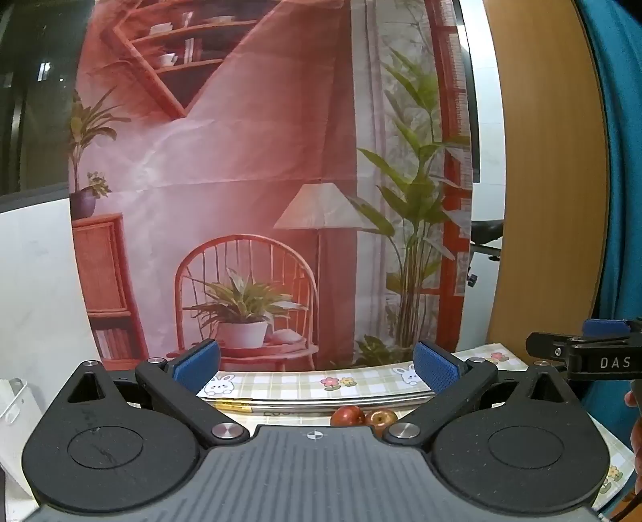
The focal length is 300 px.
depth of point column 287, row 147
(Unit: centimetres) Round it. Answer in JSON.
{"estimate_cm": 72}

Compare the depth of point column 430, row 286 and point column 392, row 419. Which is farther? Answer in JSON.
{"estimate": "point column 430, row 286"}

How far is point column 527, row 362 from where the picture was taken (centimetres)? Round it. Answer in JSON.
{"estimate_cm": 64}

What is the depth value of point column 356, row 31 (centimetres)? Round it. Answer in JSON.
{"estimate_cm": 65}

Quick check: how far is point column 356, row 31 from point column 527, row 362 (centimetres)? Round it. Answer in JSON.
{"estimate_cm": 105}

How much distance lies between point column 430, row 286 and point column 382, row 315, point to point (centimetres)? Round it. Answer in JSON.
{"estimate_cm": 18}

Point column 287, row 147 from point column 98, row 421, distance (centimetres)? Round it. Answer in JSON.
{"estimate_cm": 75}

